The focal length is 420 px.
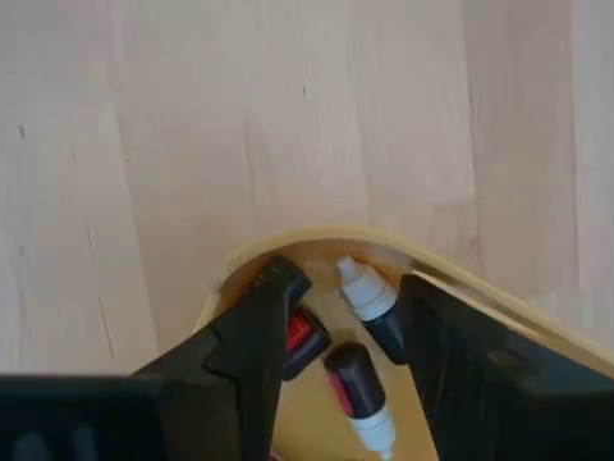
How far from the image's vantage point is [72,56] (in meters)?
0.151

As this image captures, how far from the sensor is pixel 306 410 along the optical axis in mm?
174

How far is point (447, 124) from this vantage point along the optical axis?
177 millimetres

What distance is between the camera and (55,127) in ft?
0.502

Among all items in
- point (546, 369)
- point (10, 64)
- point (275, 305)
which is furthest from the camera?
point (10, 64)

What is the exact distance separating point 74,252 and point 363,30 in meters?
0.144

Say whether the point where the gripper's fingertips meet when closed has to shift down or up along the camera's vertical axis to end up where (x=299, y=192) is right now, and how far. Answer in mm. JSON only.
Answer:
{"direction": "up", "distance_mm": 34}

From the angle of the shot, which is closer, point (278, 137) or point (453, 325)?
point (453, 325)

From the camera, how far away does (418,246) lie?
181 mm

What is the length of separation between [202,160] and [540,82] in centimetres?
15.0

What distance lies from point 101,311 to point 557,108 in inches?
8.36

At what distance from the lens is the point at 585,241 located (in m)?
0.193

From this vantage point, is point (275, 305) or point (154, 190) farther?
point (154, 190)

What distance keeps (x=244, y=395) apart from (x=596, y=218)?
19.7 centimetres

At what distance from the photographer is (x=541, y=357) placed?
65mm

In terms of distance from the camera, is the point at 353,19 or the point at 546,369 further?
the point at 353,19

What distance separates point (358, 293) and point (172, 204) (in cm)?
8.0

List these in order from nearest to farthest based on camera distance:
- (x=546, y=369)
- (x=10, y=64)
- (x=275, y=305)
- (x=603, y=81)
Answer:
(x=546, y=369) < (x=275, y=305) < (x=10, y=64) < (x=603, y=81)

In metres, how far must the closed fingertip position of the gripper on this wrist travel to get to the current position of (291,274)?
0.046

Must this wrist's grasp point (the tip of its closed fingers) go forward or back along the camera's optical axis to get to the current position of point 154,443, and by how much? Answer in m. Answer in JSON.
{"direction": "back", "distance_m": 0.074}

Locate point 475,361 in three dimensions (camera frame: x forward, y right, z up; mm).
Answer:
(69, 28, -22)

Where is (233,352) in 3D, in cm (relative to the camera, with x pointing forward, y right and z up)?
(6.5, -1.2, -1.9)

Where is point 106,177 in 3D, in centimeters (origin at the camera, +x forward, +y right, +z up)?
(15.8, -7.7, 2.0)

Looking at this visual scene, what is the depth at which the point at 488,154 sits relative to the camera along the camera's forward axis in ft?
0.596

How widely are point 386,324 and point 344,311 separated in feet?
0.064

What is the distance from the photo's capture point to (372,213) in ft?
0.579

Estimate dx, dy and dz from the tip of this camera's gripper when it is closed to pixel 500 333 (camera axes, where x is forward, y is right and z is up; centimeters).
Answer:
(-3.6, 2.5, 0.0)
